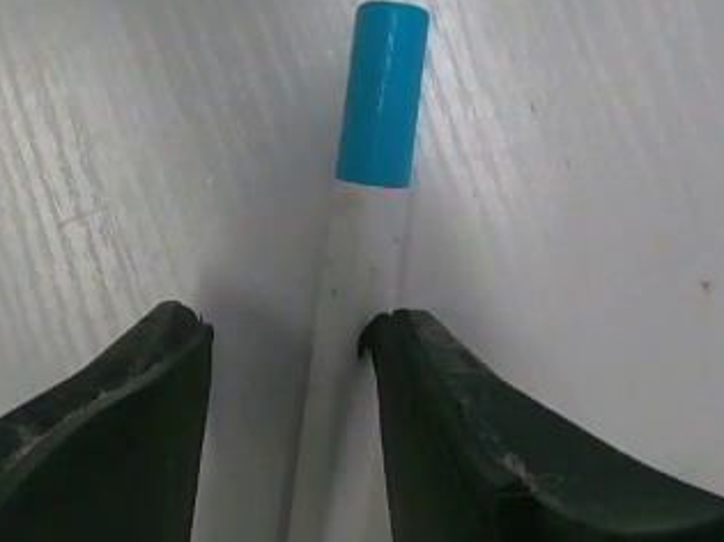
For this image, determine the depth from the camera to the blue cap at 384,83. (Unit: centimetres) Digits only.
14.8
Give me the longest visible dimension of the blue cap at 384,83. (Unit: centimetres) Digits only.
3.0
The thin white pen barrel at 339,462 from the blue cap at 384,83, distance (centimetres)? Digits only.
6.5
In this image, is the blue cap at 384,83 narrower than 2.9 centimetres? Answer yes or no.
Yes
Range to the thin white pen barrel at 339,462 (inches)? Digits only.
6.1
